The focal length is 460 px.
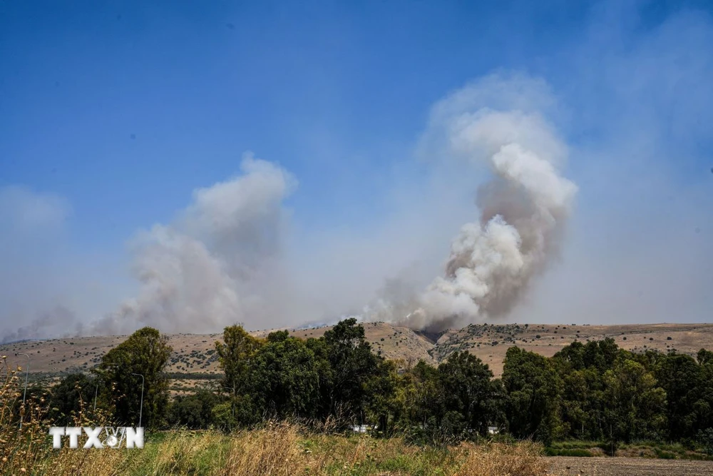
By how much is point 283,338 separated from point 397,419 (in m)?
13.9

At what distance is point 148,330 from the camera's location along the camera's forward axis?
40688mm

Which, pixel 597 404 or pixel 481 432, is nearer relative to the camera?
pixel 481 432

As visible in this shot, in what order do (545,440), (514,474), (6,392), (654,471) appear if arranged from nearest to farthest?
1. (6,392)
2. (514,474)
3. (654,471)
4. (545,440)

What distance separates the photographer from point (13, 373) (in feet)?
15.5

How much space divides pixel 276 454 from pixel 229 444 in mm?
3154

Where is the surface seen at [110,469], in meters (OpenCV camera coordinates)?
(-3.05, 2.88, 5.68)

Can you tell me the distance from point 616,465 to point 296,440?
29998 millimetres

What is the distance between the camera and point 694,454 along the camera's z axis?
3712 cm

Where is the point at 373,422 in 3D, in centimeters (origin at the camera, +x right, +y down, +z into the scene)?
(130, 1369, 3403)

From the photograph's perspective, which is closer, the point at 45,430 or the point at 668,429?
the point at 45,430

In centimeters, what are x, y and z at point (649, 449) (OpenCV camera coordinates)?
(2526, 1823, 3938)

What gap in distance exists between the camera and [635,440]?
43.8m

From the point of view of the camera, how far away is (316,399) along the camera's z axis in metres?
34.5

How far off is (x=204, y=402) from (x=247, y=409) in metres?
27.6

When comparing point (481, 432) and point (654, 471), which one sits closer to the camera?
point (654, 471)

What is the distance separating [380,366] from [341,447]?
25.0m

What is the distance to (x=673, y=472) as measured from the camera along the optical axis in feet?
82.6

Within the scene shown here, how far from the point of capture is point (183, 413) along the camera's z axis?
2167 inches

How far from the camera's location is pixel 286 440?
7.79 metres

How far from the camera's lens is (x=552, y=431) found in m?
42.5

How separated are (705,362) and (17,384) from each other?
2487 inches

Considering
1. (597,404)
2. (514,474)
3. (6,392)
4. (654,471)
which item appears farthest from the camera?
(597,404)
